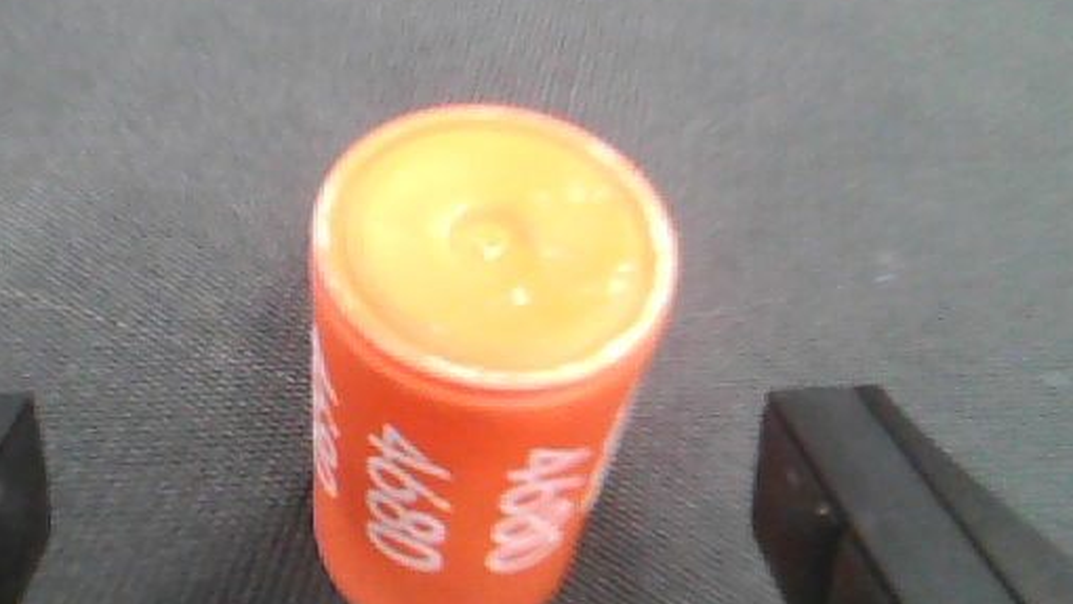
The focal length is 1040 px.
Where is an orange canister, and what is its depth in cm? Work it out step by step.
Location: (493, 255)
Endpoints: (314, 376), (638, 376)
Apparent size = 638 − 314 = 324 px
Physical size ≈ 3.8 cm
Depth = focal length × physical size ÷ apparent size = 1040 × 3.8 ÷ 324 = 12.2 cm
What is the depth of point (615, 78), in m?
0.26
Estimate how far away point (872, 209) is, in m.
0.24
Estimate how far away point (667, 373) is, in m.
0.20
